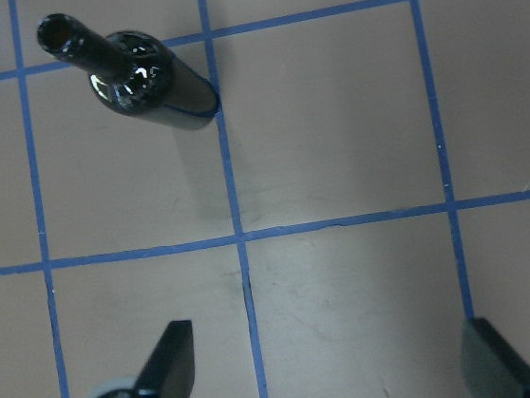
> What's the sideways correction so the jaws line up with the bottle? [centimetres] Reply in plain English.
The left/right gap between the gripper fingers and the bottle measures 13.0 centimetres to the left.
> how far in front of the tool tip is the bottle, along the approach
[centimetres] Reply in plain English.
Depth-wise, along the approach, the bottle lies in front of the fingers by 19.5 centimetres.
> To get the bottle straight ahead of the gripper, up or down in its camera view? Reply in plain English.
For the jaws to point directly at the bottle, the camera frame direction is up.
